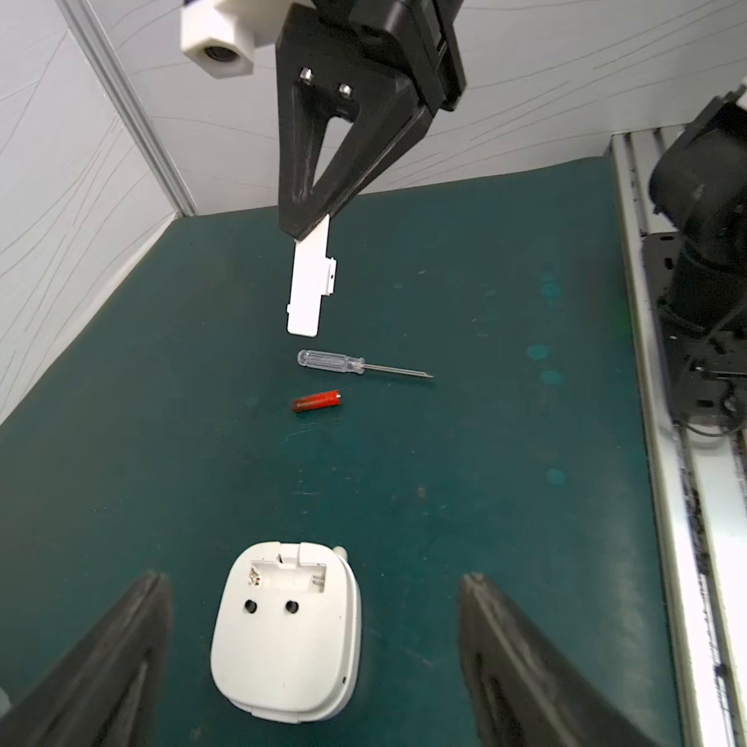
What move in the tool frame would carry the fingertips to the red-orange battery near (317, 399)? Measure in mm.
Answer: 3 mm right, 125 mm down, 285 mm forward
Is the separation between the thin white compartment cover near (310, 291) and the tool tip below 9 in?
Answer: yes
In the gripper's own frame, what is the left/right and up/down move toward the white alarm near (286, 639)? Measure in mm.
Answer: 17 mm left, 168 mm down
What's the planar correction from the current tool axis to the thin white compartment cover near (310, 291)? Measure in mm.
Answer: 1 mm left, 32 mm up
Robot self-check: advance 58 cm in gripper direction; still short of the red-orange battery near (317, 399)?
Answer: no
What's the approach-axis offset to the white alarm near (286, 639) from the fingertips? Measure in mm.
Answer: about 94 mm
